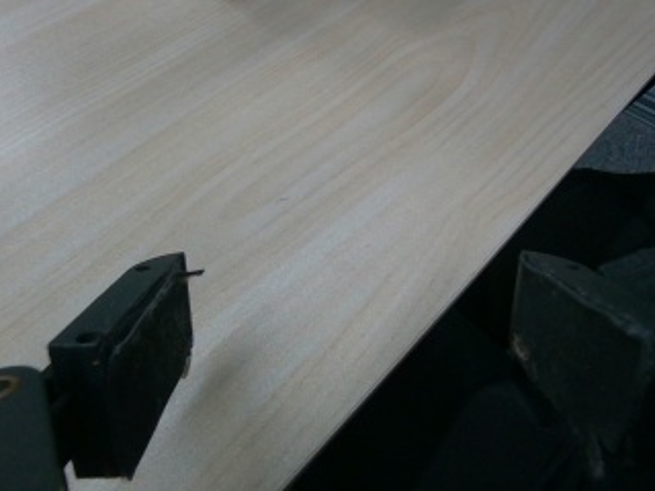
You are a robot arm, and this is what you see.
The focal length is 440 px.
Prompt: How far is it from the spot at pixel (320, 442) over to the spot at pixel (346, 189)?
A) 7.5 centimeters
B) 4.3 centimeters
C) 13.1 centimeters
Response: A

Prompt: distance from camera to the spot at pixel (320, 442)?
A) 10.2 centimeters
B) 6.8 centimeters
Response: A

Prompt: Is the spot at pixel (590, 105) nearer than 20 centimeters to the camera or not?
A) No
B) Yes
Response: B

